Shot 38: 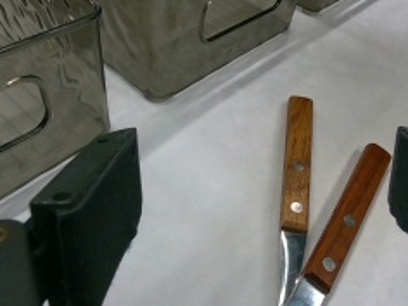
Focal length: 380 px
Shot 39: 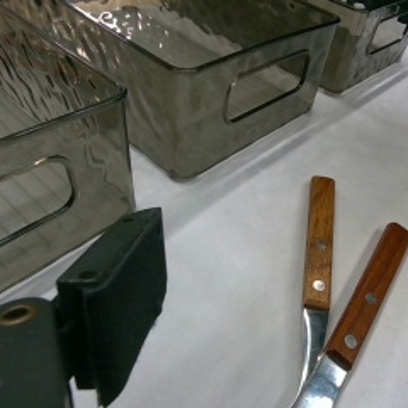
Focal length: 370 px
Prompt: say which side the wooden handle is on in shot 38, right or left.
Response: Right

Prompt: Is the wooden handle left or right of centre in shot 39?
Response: Right

